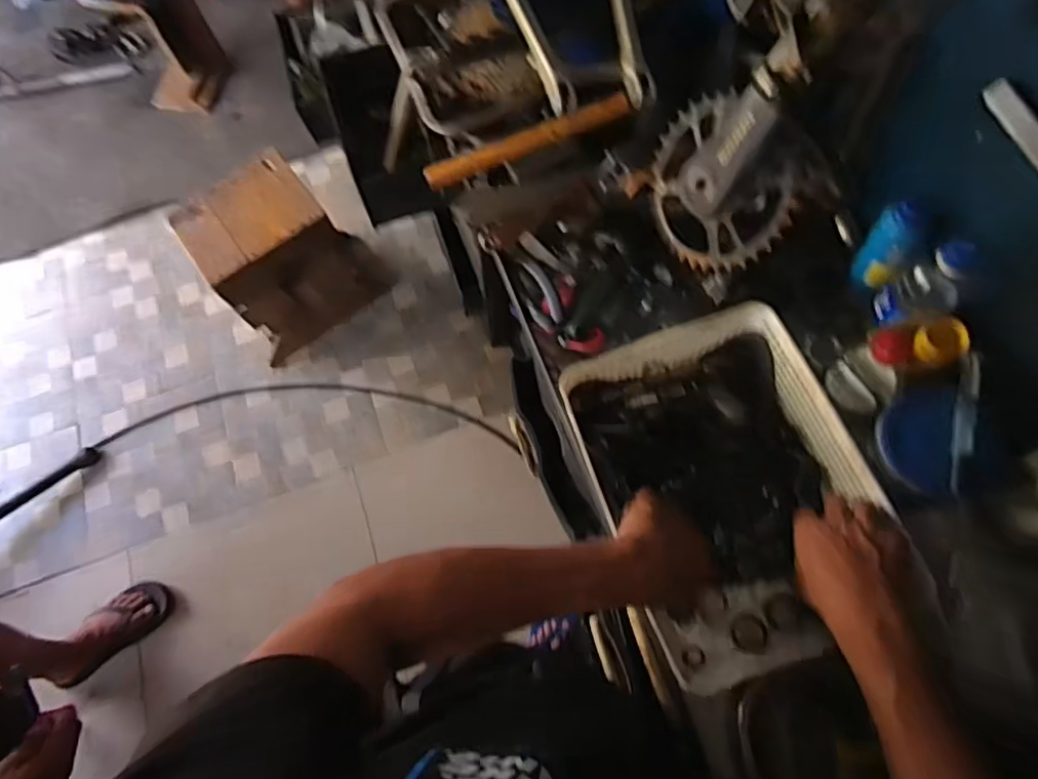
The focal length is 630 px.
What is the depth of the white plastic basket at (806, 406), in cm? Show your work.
Endpoints: (665, 329), (814, 657)
Real size ≈ 36.7 cm
Size in pixels = √((814 − 665)² + (657 − 329)²) = 360 px
Distance = focal length × real size / size in pixels = 630 × 36.7 / 360 = 64.2 cm
